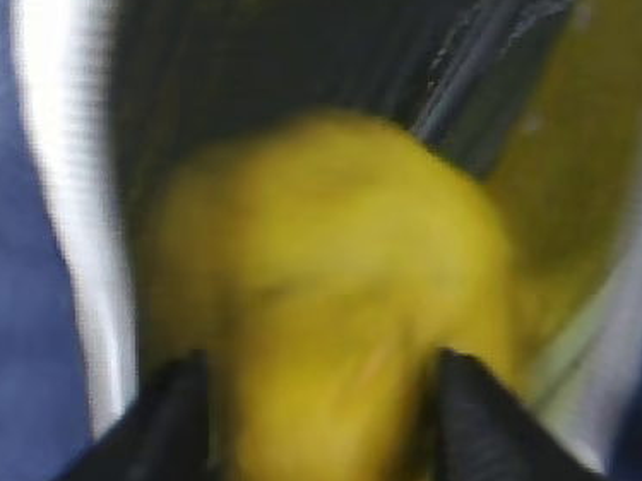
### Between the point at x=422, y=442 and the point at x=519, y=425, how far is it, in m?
It's about 0.024 m.

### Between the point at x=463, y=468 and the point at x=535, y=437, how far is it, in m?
It's about 0.011 m.

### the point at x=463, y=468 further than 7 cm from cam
yes

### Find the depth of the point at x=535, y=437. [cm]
It's 9.3 cm away.

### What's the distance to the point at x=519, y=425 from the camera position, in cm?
Looks like 9.5 cm.

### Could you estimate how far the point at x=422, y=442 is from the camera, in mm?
I'd estimate 117 mm.

